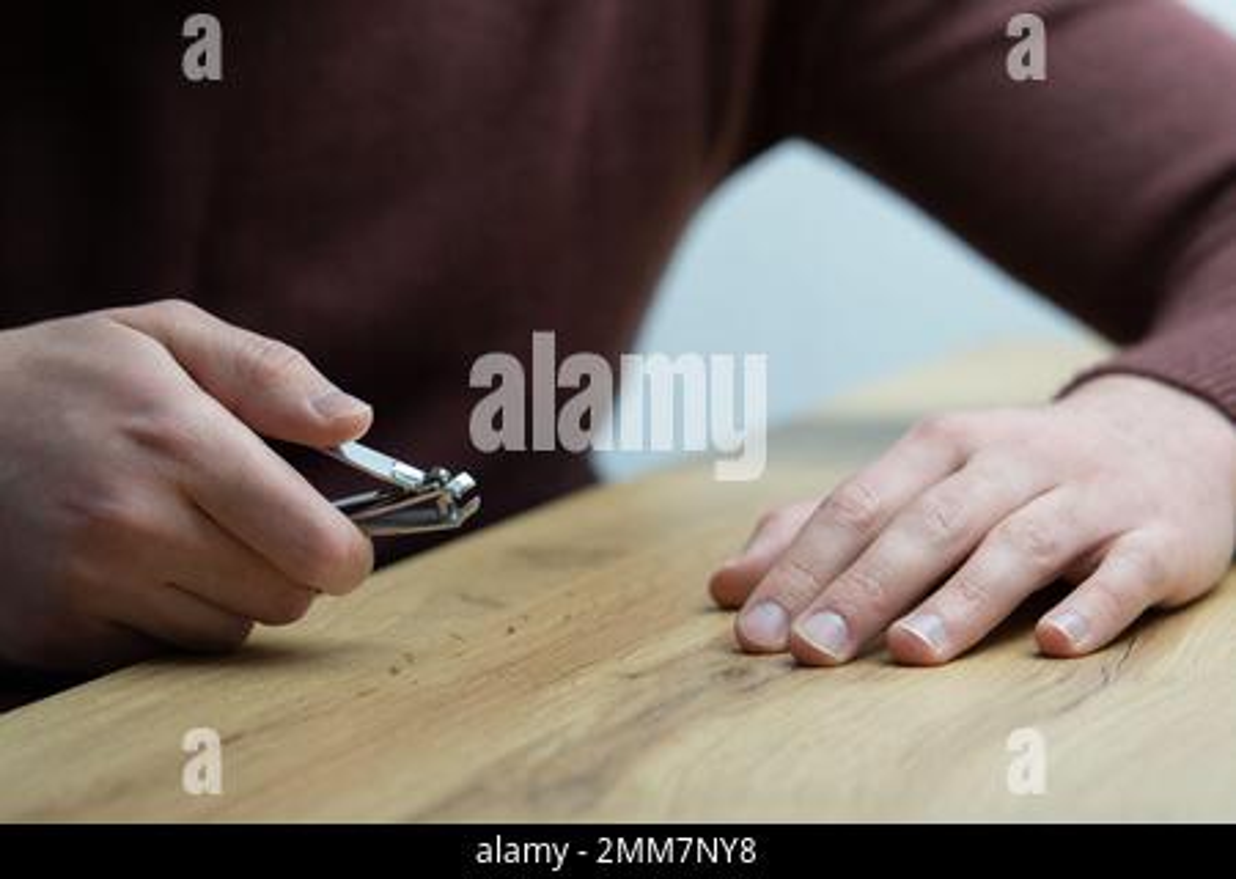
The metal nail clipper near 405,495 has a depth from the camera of 31.0 in.
